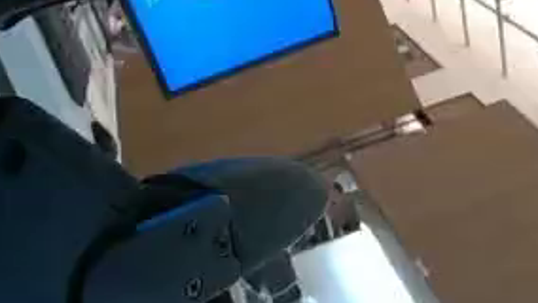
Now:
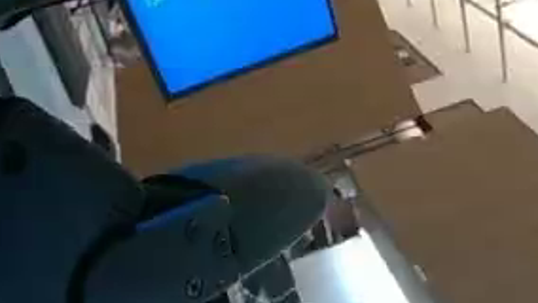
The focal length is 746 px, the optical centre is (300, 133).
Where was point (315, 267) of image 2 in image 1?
[316, 262]
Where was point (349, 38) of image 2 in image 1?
[348, 34]
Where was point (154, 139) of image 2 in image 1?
[155, 136]
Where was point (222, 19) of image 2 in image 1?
[222, 16]
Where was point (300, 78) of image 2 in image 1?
[300, 73]
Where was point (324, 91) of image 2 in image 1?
[324, 86]
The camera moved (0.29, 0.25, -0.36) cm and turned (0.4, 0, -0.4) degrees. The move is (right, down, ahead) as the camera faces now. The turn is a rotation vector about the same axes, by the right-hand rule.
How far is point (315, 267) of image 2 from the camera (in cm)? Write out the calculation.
Same point in image 1: (316, 262)
Lens distortion: small
With the camera's turn undone = (316, 262) rotated by (-0.4, 0, 0.4) degrees = (315, 267)
Parallax in x = 315 - 315 = 0 px, too small to triangulate
Depth ~ 337.8 cm
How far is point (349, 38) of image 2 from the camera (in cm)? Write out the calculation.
Same point in image 1: (348, 34)
Lens distortion: small
With the camera's turn undone = (348, 34) rotated by (-0.4, 0, 0.4) degrees = (349, 40)
Parallax in y = 40 - 38 = 2 px, too small to triangulate
Depth ~ 391.6 cm
